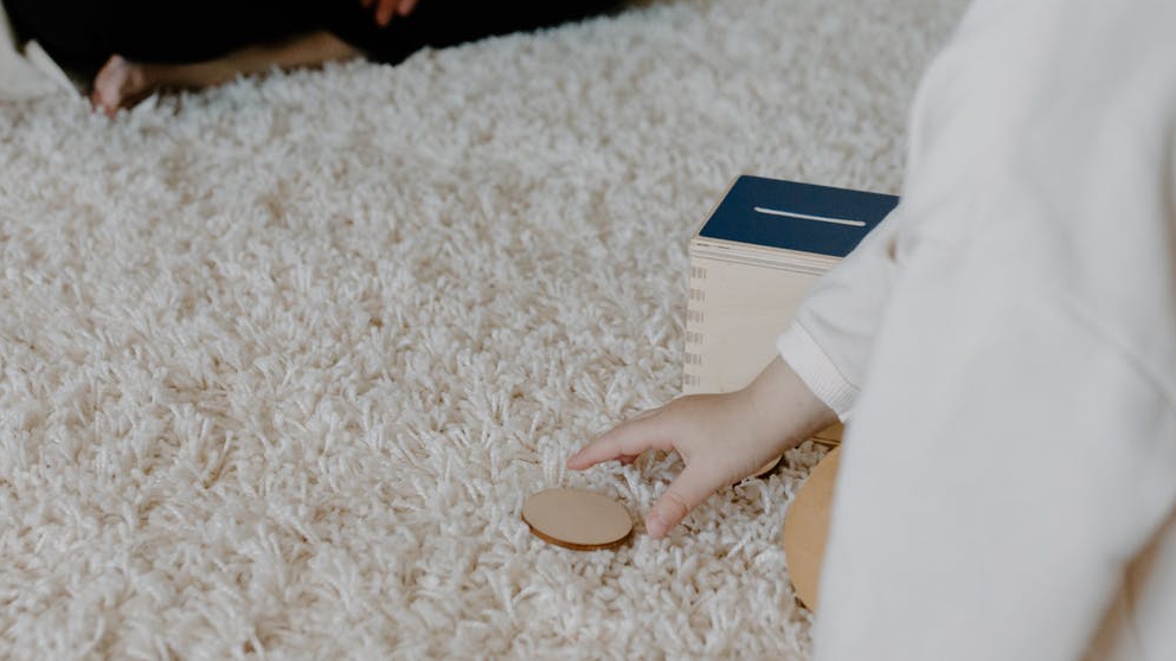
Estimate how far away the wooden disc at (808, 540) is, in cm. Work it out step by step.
Opposite edges: (835, 447), (808, 611)
Real size ≈ 9.5 cm
Size in pixels = √((835 - 808)² + (611 - 447)²) = 166 px
Focal length ≈ 1270 px
Distance = focal length × real size / size in pixels = 1270 × 9.5 / 166 = 72.7 cm
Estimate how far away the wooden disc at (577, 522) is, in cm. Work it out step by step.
Opposite edges: (521, 518), (633, 518)
Real size ≈ 6.7 cm
Size in pixels = 633 - 521 = 112 px
Distance = focal length × real size / size in pixels = 1270 × 6.7 / 112 = 76.0 cm
